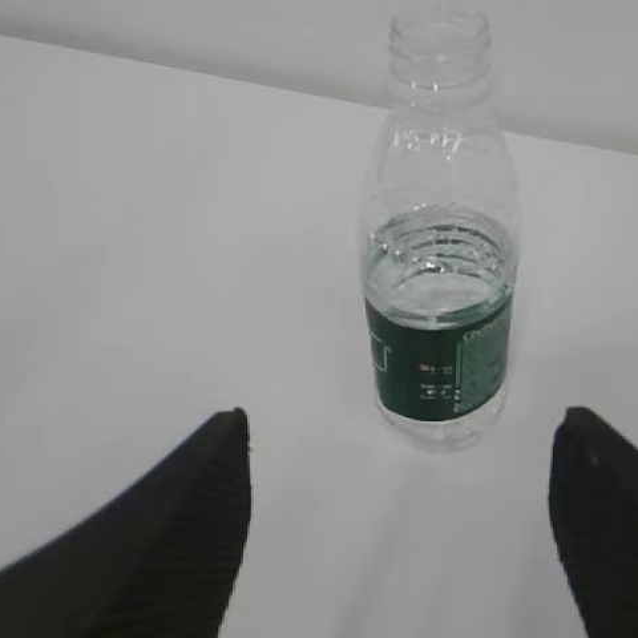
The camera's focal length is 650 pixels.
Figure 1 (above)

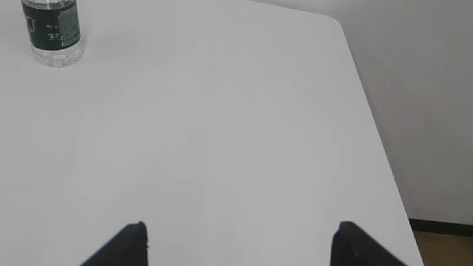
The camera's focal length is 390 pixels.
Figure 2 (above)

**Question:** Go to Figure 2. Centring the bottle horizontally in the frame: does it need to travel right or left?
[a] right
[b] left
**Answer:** a

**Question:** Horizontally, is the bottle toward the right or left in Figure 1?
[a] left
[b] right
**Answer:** b

